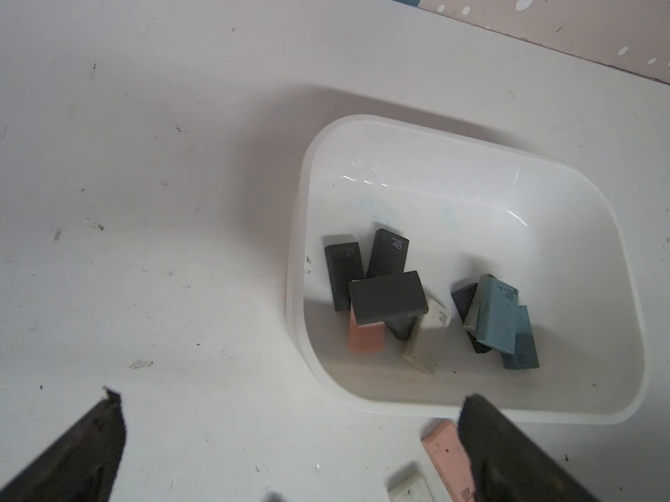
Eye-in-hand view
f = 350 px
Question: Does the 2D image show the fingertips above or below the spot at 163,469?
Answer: The fingertips appear above the spot at 163,469 in the 2D image.

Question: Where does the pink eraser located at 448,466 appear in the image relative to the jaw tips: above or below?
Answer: The pink eraser located at 448,466 appears below the jaw tips in the image.

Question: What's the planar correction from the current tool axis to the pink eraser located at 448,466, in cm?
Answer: It's 10.7 cm to the right and 15.8 cm down.

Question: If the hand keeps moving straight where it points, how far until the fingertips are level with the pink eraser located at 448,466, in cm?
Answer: That'd be 7.5 cm.

